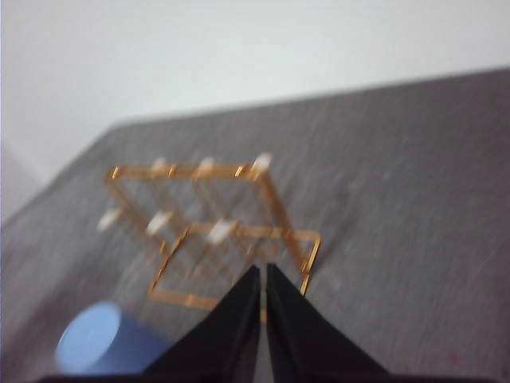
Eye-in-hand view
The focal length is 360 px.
[INFO] sideways move to the cupholder at pixel column 215, row 231: 4.0 centimeters to the left
[INFO] camera range to the cupholder at pixel column 215, row 231: 30.8 centimeters
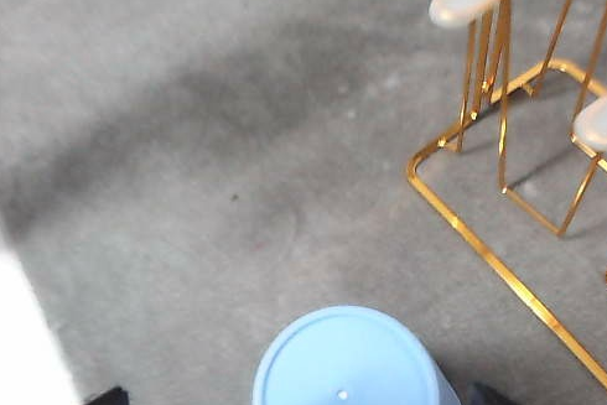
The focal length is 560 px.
[INFO] sideways move to the top cup at pixel column 344, row 401: 1.7 centimeters to the right
[INFO] camera range to the top cup at pixel column 344, row 401: 20.8 centimeters
